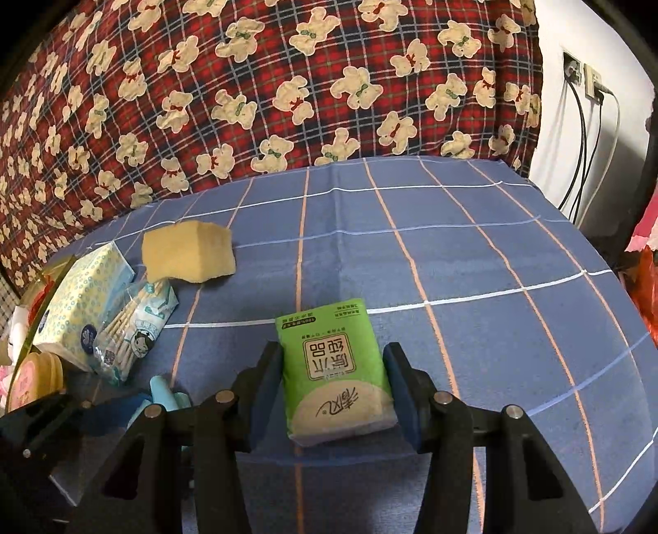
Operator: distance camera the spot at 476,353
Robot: 5.2 in
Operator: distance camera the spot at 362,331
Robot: 4.8 in
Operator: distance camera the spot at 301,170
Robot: 14.4 in
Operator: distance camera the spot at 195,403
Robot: 5.0 in
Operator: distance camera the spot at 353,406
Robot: 3.8 in
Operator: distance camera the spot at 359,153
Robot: 14.5 in
